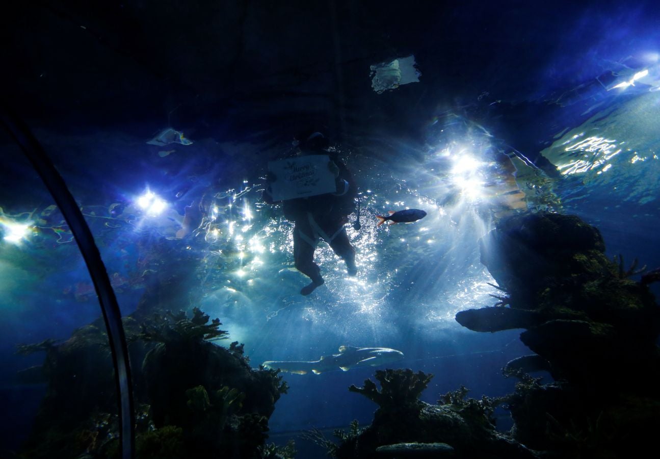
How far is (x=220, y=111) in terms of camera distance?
5434 mm

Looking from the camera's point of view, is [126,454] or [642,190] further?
[642,190]

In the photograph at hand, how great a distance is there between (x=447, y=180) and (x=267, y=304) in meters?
16.6

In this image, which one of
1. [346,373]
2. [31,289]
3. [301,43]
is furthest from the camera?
[346,373]

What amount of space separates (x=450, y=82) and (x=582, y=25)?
7.06ft

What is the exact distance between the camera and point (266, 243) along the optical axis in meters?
12.3

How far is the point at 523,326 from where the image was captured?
259 inches

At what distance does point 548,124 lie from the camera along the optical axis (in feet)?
23.7

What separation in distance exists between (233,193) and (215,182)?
2.65 ft

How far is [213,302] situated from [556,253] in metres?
19.3

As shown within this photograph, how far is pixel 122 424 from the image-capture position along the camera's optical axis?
1371 millimetres

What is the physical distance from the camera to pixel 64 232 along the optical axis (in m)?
10.5

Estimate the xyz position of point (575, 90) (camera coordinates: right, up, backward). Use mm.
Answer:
(5558, 3154, -6258)

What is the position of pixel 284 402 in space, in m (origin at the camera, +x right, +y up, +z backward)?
(-4.92, -18.56, -29.67)

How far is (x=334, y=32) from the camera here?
4.21 meters

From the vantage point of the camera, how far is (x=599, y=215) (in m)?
13.4

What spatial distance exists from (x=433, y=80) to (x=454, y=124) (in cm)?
161

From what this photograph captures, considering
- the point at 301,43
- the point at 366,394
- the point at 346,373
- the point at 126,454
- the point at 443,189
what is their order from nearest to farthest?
the point at 126,454 → the point at 301,43 → the point at 366,394 → the point at 443,189 → the point at 346,373

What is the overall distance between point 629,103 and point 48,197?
1639cm

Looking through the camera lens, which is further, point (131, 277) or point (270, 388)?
point (131, 277)

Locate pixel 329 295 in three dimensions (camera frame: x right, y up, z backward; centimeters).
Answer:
(-3, -449, -1895)

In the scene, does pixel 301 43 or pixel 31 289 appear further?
pixel 31 289

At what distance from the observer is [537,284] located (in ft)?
24.6
